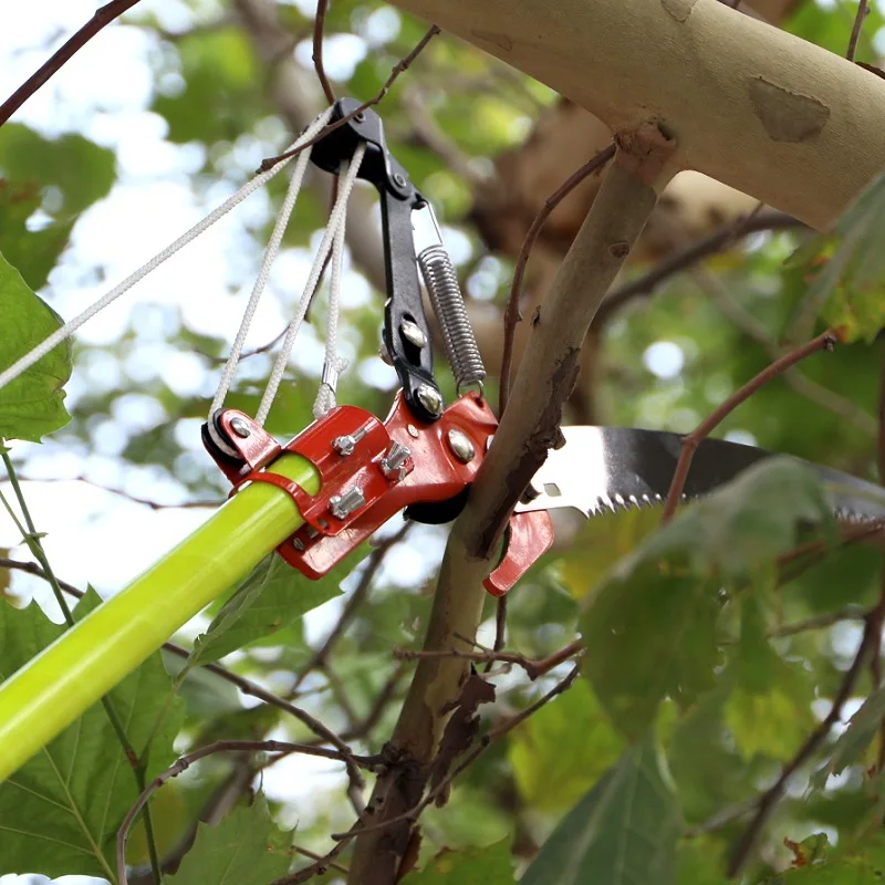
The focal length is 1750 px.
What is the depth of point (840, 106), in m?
0.86
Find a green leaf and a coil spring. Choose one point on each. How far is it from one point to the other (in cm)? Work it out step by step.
Green leaf: at (687, 589), depth ≈ 72.7 cm
Coil spring: at (451, 316), depth ≈ 98.9 cm
Difference across the image ≈ 16.3 cm
Depth difference = 98.9 − 72.7 = 26.2 cm
Straight-line distance = √(difference across the image² + depth difference²) = √(16.3² + 26.2²) = 30.9 cm
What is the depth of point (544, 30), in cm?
83.8
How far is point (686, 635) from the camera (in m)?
0.73
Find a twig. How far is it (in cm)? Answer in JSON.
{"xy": [524, 261], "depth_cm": 99.0}
